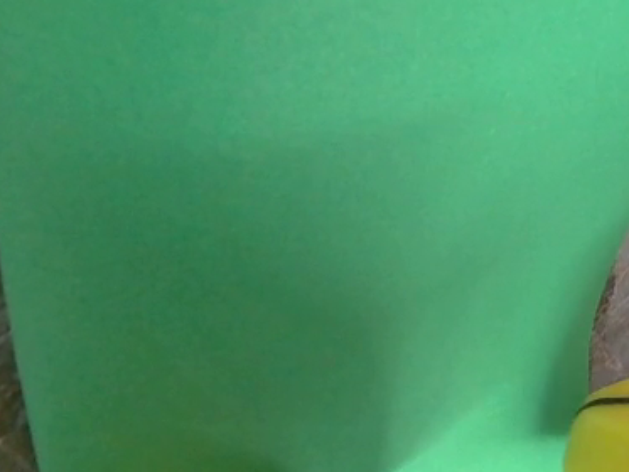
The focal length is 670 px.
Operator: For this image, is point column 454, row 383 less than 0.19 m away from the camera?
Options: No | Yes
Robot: Yes
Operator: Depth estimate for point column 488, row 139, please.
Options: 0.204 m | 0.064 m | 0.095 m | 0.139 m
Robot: 0.095 m
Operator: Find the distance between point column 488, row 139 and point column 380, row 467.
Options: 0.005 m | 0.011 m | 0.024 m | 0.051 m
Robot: 0.051 m
